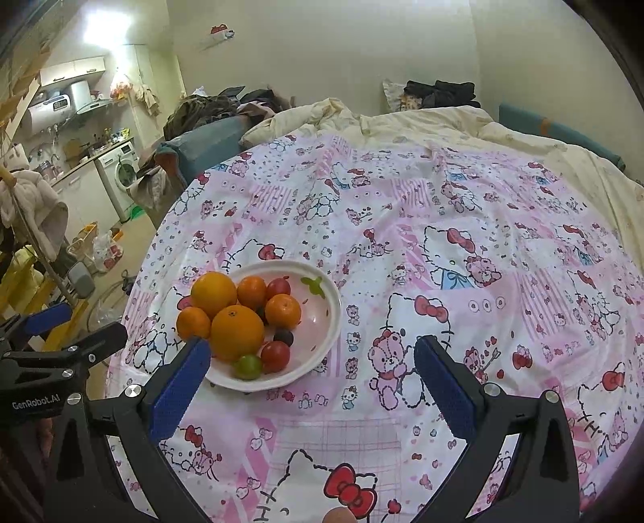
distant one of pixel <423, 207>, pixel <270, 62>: Pixel <270, 62>.
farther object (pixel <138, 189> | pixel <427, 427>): Pixel <138, 189>.
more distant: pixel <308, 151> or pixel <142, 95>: Pixel <142, 95>.
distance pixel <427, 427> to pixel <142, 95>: 131 in.
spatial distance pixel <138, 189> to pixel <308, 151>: 24 in.
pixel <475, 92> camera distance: 38 in.
